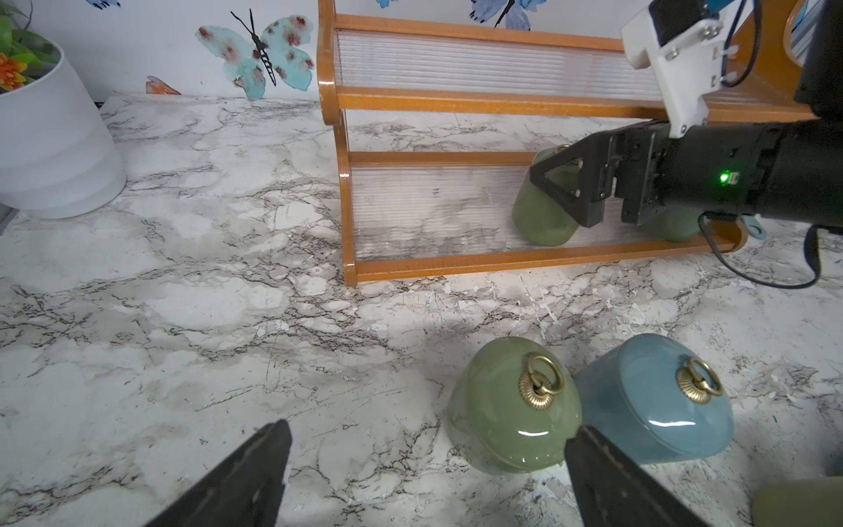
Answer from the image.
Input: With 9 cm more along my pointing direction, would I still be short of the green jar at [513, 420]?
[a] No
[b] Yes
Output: a
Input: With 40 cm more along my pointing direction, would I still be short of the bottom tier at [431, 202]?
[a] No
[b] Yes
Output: a
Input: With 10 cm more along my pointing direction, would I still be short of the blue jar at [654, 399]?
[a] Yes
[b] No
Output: b
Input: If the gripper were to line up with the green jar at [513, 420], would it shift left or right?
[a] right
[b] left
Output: a
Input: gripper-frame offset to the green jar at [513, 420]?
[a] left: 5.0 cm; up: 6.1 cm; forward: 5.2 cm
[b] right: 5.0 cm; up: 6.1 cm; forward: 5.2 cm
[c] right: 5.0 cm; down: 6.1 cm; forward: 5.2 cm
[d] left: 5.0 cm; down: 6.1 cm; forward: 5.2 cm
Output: c
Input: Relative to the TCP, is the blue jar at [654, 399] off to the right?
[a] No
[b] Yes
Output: b
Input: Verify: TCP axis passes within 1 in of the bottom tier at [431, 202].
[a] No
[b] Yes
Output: b
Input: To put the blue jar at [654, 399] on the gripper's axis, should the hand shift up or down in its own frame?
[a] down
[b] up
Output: a
